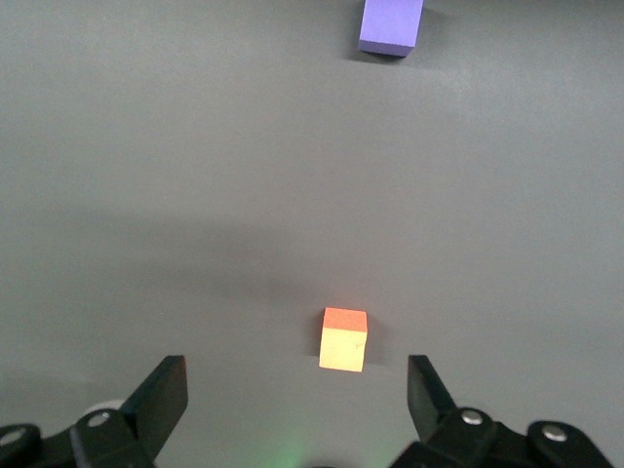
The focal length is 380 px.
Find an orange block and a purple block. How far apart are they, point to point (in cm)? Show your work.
Orange block: at (343, 341), depth ≈ 50.7 cm
Purple block: at (391, 26), depth ≈ 41.1 cm
Gap across the image ≈ 37.4 cm
Depth gap = 50.7 - 41.1 = 9.6 cm
Distance = √(gap across the image² + depth gap²) = √(37.4² + 9.6²) = 38.6 cm
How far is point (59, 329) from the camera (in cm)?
61.1
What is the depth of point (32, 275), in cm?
59.0
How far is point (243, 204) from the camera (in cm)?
53.2
